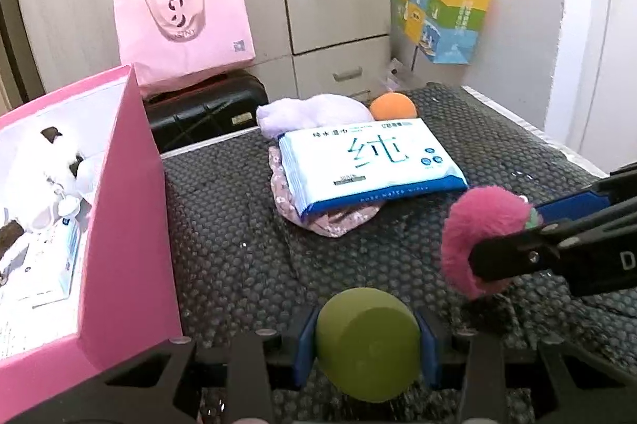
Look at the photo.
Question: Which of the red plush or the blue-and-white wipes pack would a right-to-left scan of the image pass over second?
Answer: the blue-and-white wipes pack

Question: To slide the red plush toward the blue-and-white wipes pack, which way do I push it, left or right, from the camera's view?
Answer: left

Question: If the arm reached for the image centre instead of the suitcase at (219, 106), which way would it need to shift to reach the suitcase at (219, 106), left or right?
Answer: left

